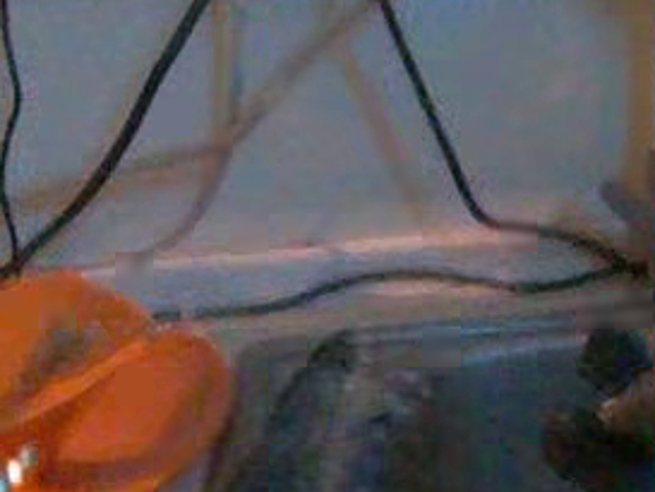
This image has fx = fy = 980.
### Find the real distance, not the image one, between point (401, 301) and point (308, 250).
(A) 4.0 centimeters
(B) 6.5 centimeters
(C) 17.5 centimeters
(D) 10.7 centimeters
(B) 6.5 centimeters

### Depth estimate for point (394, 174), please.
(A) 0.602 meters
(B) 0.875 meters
(A) 0.602 meters

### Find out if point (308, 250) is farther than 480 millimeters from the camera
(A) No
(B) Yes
(B) Yes

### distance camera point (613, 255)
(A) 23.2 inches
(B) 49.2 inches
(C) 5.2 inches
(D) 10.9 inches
(A) 23.2 inches

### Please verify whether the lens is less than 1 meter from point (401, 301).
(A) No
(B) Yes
(B) Yes

